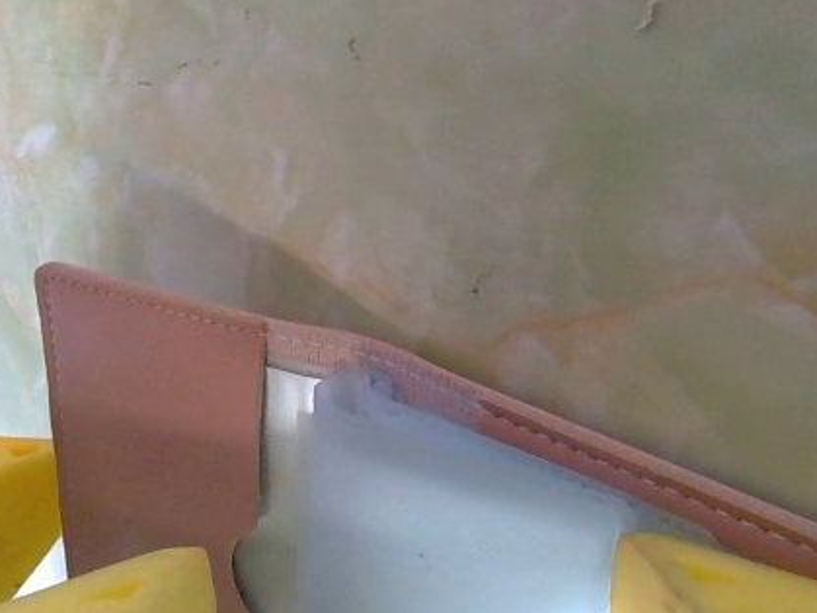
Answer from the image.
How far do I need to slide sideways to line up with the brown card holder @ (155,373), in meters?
left 0.048 meters

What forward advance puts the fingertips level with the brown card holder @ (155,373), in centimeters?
5.5 centimeters

